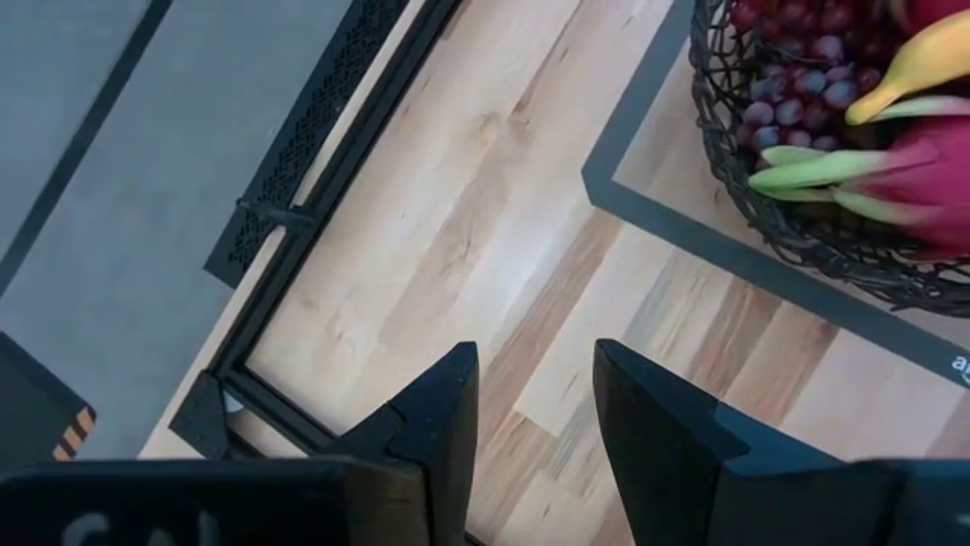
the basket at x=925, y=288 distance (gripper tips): 28.8 cm
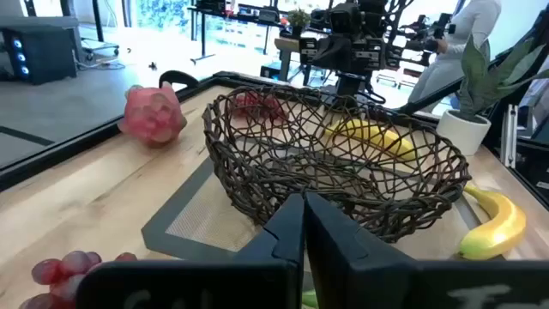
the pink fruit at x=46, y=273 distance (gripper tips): 21.0 cm
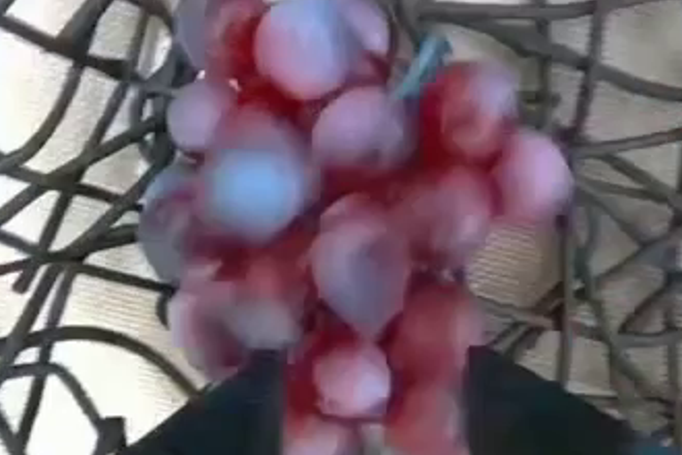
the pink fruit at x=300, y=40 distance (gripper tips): 6.0 cm
